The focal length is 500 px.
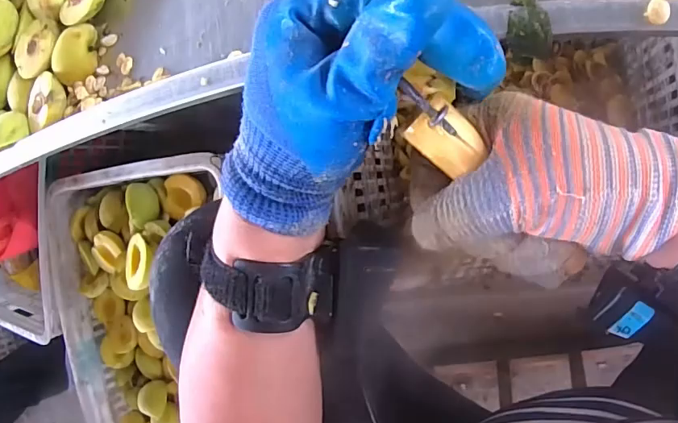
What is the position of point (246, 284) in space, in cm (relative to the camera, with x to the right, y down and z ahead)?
(-4.4, 3.3, 23.0)

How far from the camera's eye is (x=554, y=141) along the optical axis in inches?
7.44

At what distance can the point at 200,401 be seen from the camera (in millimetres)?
247

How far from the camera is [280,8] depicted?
18.3 centimetres

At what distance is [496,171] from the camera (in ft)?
0.64

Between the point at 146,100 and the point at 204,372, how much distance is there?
0.21 metres

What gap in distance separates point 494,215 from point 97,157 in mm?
679

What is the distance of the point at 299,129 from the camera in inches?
7.34

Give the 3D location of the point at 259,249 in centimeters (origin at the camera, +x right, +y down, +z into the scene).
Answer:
(-3.8, 1.7, 23.1)

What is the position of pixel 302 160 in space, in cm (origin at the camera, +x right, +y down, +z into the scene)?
(-1.5, -2.1, 20.1)

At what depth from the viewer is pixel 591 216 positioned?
18.5cm

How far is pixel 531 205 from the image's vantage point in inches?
7.38

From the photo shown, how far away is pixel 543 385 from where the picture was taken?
2.246 ft

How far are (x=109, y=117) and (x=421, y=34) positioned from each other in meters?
0.30

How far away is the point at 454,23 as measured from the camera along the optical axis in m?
0.17
